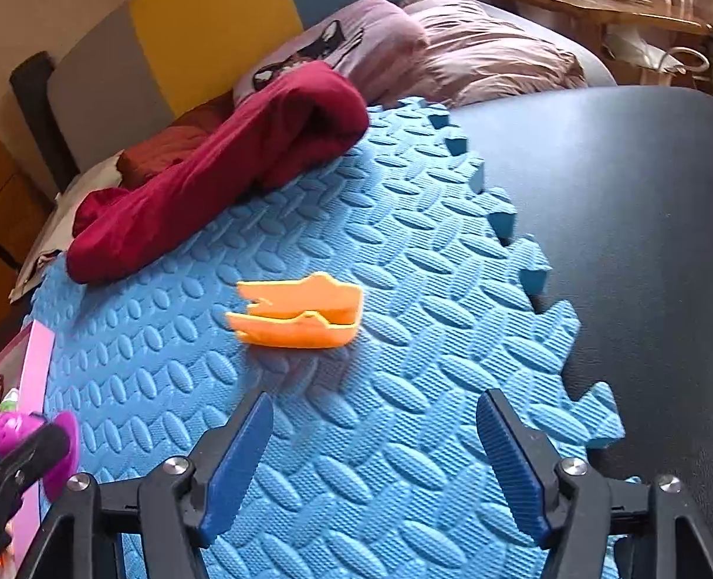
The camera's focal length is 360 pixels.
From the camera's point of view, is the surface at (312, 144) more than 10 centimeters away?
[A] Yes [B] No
[A] Yes
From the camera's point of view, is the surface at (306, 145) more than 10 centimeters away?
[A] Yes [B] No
[A] Yes
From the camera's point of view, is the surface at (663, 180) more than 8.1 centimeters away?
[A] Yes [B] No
[A] Yes
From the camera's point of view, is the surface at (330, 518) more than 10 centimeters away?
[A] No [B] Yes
[B] Yes
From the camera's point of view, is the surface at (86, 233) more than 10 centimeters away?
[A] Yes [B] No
[A] Yes
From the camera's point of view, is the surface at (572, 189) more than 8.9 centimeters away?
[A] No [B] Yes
[B] Yes
